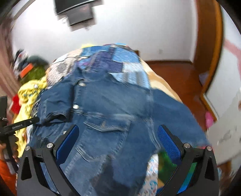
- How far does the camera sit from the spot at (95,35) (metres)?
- about 1.176 m
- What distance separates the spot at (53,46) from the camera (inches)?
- about 44.7 in
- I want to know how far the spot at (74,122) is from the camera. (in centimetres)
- about 27.7 cm
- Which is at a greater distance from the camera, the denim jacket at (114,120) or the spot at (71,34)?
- the spot at (71,34)
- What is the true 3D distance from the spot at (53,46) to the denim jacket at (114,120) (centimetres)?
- about 171.7 cm
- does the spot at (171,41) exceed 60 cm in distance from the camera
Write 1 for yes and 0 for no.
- 1
